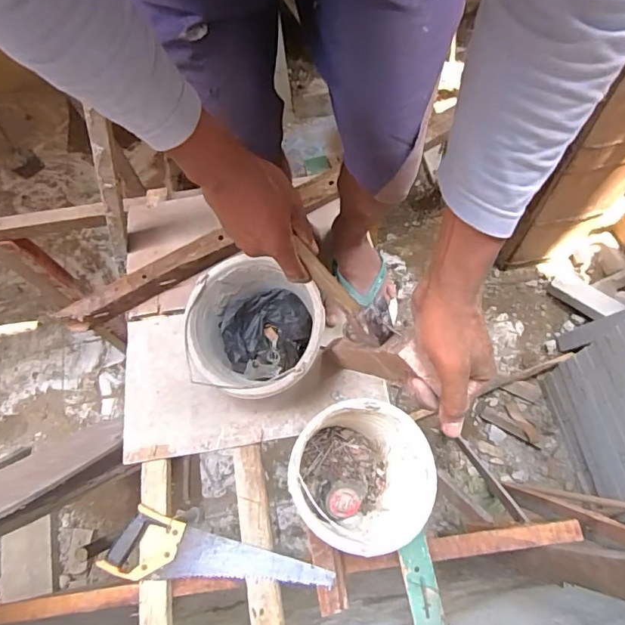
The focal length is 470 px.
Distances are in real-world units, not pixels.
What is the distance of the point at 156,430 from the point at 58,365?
159.8cm

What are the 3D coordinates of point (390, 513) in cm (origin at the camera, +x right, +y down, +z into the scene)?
(13.5, 35.0, 81.0)

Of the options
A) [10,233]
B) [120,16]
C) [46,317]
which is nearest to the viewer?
[120,16]

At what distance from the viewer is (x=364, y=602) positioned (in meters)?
1.180

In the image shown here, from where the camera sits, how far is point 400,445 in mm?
844

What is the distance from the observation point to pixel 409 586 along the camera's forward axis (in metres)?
0.817

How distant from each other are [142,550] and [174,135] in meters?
0.768

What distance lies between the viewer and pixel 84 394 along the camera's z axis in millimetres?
2193

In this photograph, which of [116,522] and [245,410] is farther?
[116,522]

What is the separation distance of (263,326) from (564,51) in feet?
2.367

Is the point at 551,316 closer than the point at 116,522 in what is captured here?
No

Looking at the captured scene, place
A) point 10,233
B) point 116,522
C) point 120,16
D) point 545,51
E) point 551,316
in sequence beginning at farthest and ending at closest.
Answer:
point 551,316, point 116,522, point 10,233, point 120,16, point 545,51

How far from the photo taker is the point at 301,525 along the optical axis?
1.894 meters

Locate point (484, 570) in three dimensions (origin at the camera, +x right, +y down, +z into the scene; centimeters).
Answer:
(48.3, 72.4, 129.5)

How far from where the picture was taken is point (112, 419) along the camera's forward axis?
2.108 metres

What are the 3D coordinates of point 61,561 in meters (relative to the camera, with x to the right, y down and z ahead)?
(-0.990, 0.986, 1.877)

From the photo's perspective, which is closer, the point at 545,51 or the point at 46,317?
the point at 545,51

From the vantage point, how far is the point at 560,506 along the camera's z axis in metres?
1.126

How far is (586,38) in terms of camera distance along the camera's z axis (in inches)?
10.53

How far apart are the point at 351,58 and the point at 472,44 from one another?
0.227 metres

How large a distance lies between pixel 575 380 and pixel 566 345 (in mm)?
313

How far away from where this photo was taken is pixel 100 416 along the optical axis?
83.70 inches

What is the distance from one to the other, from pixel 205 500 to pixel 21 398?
40.21 inches
